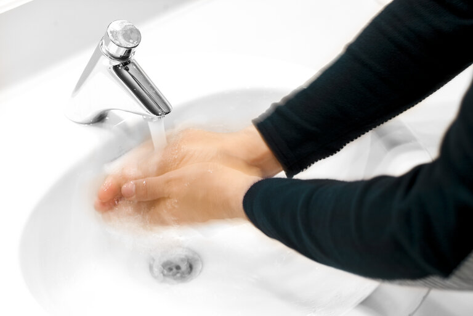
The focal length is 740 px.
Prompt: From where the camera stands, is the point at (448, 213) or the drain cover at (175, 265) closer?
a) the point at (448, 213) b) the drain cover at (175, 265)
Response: a

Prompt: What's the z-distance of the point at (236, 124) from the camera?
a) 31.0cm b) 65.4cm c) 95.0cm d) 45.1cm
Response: c

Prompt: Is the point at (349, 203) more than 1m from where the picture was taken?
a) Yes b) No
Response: b

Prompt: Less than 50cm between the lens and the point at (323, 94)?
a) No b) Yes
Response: a

